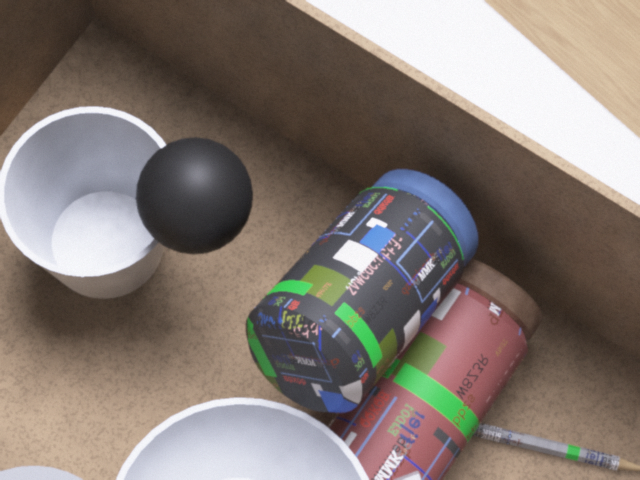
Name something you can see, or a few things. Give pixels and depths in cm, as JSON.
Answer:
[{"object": "ball", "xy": [194, 196], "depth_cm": 79.6}, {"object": "jar", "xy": [442, 379], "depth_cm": 83.5}]

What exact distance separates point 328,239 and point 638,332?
7.21 inches

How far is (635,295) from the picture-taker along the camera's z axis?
0.841 metres

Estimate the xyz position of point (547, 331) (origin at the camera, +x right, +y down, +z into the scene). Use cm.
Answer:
(12.3, 4.9, 91.7)

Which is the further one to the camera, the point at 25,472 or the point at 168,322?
the point at 168,322

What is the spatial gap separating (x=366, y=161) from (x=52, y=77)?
190 mm

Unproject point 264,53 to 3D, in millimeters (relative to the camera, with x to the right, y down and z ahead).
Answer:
(-28, -95, 866)

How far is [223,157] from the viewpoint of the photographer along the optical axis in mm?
808

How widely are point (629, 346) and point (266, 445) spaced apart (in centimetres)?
21.1

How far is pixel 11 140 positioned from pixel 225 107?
0.121m

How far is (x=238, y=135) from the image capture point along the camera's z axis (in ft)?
3.121

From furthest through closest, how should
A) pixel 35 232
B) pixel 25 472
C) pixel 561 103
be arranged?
pixel 561 103
pixel 35 232
pixel 25 472

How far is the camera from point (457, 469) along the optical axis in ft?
2.925

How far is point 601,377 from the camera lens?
90.9 centimetres

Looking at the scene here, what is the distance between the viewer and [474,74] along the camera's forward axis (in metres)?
0.969

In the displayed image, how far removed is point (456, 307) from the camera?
846mm

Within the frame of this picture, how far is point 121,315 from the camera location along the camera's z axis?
91.6 centimetres

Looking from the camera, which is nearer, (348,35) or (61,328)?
(348,35)
